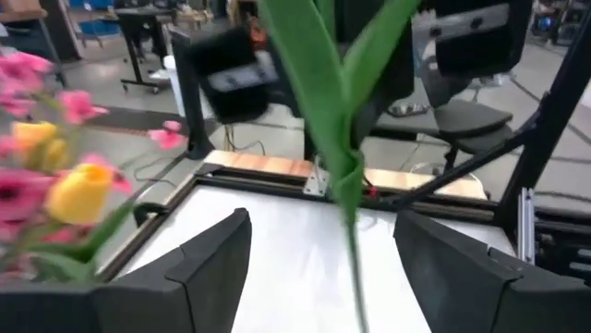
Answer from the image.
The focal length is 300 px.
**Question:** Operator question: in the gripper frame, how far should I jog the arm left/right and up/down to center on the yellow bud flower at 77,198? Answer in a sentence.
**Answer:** In gripper coordinates, pointing the fingers straight at the yellow bud flower at 77,198 calls for a shift of 15.8 cm to the left and 3.0 cm down.

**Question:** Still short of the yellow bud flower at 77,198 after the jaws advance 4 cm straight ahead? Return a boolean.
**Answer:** true

